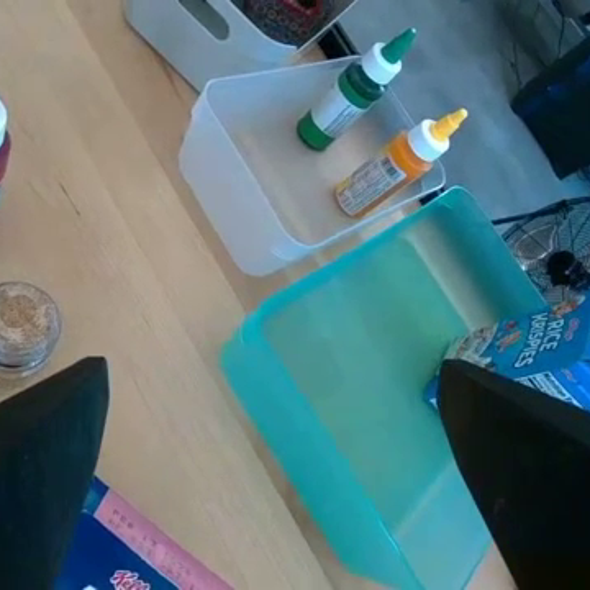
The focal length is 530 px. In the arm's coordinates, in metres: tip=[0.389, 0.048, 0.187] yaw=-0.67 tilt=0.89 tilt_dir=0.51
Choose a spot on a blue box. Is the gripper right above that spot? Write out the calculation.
Blue box: at (559, 353)
Spot straight below the gripper: (82, 479)
Gap right in the picture ≈ 0.268 m
Gap up in the picture ≈ 0.079 m
Picture right, in the arm's axes = (cos(yaw), sin(yaw)) = (cos(-0.67), sin(-0.67)) = (0.784, -0.621)
Picture up, in the arm's axes = (-sin(yaw), cos(yaw)) = (0.621, 0.784)
Move = gap right × picture right + gap up × picture up = 0.268 × (0.784, -0.621) + 0.079 × (0.621, 0.784) = (0.259, -0.104) m
New position = tip + move = (0.389, 0.048) + (0.259, -0.104) = (0.648, -0.056) m
Distance to move = √(0.259² + (-0.104)²) = 0.279 m
Lined up (within 0.02 m)? 0.279 ≥ 0.02, so no
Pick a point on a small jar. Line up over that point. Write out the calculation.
Small jar: at (13, 328)
Spot straight below the gripper: (82, 479)
Gap right in the picture ≈ -0.048 m
Gap up in the picture ≈ 0.055 m
Picture right, in the arm's axes = (cos(yaw), sin(yaw)) = (cos(-0.67), sin(-0.67)) = (0.784, -0.621)
Picture up, in the arm's axes = (-sin(yaw), cos(yaw)) = (0.621, 0.784)
Move = gap right × picture right + gap up × picture up = -0.048 × (0.784, -0.621) + 0.055 × (0.621, 0.784) = (-0.003, 0.073) m
New position = tip + move = (0.389, 0.048) + (-0.003, 0.073) = (0.386, 0.121) m
Distance to move = √((-0.003)² + 0.073²) = 0.073 m
Lined up already (within 0.02 m)? 0.073 ≥ 0.02, so no
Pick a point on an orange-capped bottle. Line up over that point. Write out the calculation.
Orange-capped bottle: at (395, 172)
Spot straight below the gripper: (82, 479)
Gap right in the picture ≈ 0.194 m
Gap up in the picture ≈ 0.221 m
Picture right, in the arm's axes = (cos(yaw), sin(yaw)) = (cos(-0.67), sin(-0.67)) = (0.784, -0.621)
Picture up, in the arm's axes = (-sin(yaw), cos(yaw)) = (0.621, 0.784)
Move = gap right × picture right + gap up × picture up = 0.194 × (0.784, -0.621) + 0.221 × (0.621, 0.784) = (0.289, 0.053) m
New position = tip + move = (0.389, 0.048) + (0.289, 0.053) = (0.678, 0.101) m
Distance to move = √(0.289² + 0.053²) = 0.294 m
Lined up already (within 0.02 m)? 0.294 ≥ 0.02, so no
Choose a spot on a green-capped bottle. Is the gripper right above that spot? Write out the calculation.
Green-capped bottle: at (354, 90)
Spot straight below the gripper: (82, 479)
Gap right in the picture ≈ 0.158 m
Gap up in the picture ≈ 0.282 m
Picture right, in the arm's axes = (cos(yaw), sin(yaw)) = (cos(-0.67), sin(-0.67)) = (0.784, -0.621)
Picture up, in the arm's axes = (-sin(yaw), cos(yaw)) = (0.621, 0.784)
Move = gap right × picture right + gap up × picture up = 0.158 × (0.784, -0.621) + 0.282 × (0.621, 0.784) = (0.299, 0.123) m
New position = tip + move = (0.389, 0.048) + (0.299, 0.123) = (0.688, 0.171) m
Distance to move = √(0.299² + 0.123²) = 0.323 m
Lined up (within 0.02 m)? 0.323 ≥ 0.02, so no
